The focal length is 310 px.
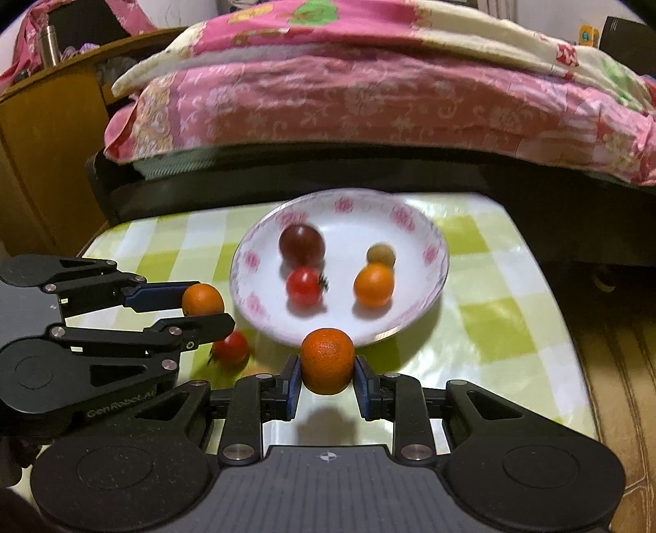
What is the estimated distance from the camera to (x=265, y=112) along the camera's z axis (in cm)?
28.9

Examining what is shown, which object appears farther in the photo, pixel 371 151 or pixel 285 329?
pixel 371 151

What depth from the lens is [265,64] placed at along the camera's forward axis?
27.5 cm

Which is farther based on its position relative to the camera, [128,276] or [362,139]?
[362,139]

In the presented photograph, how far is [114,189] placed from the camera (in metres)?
0.359

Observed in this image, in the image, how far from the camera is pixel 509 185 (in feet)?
1.009

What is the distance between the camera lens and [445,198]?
0.320 meters

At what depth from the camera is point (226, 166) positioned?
338 mm

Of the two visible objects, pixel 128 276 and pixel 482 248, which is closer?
pixel 128 276

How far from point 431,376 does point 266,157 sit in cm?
29.7

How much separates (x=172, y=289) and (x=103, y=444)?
144 mm

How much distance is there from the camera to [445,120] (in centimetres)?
27.8

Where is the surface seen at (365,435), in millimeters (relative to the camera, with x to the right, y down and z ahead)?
(22, 95, 180)

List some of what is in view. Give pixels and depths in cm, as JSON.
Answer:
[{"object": "red tomato", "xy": [303, 285], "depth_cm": 23.2}, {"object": "green-checked tablecloth", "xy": [492, 328], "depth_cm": 21.7}, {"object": "dark red fruit", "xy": [302, 244], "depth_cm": 25.2}, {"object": "small brown-green fruit", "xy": [381, 254], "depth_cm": 25.1}]

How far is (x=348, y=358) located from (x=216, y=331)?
0.079 m

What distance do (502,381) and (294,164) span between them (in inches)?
11.76

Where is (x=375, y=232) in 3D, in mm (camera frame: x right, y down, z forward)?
(44, -55, 292)

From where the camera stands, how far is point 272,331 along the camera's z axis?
0.206 metres
